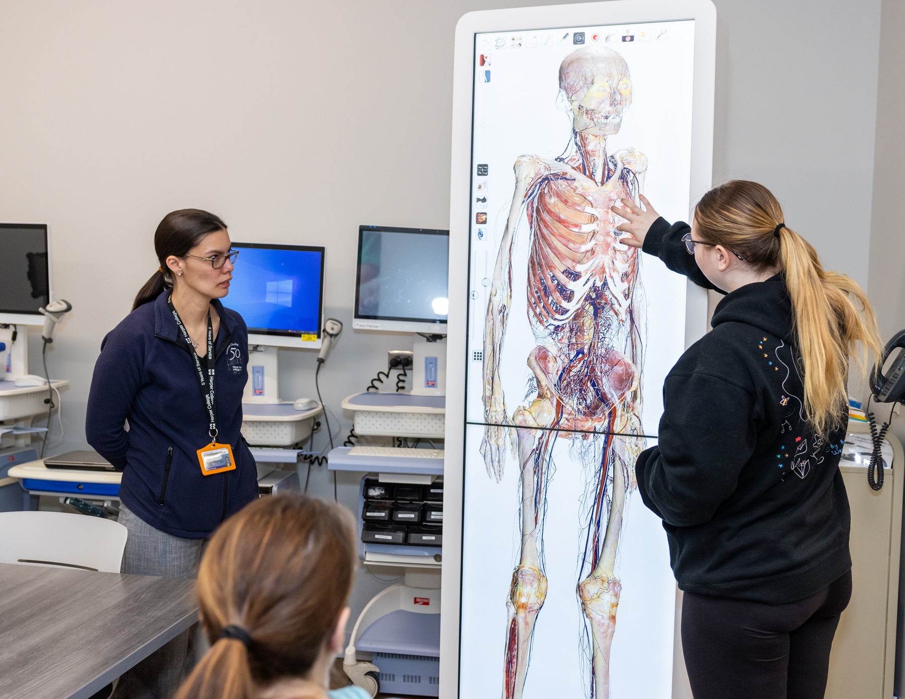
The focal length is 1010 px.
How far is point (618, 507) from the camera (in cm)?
242.1
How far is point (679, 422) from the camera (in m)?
1.896
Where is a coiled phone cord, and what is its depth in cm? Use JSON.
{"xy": [877, 448], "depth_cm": 270.8}
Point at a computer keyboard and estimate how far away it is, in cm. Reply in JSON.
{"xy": [395, 453], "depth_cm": 301.1}
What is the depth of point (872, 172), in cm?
319.7
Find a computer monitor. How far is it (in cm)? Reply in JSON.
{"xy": [402, 280], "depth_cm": 323.0}
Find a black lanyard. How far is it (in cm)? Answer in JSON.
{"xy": [197, 367], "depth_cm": 244.9}
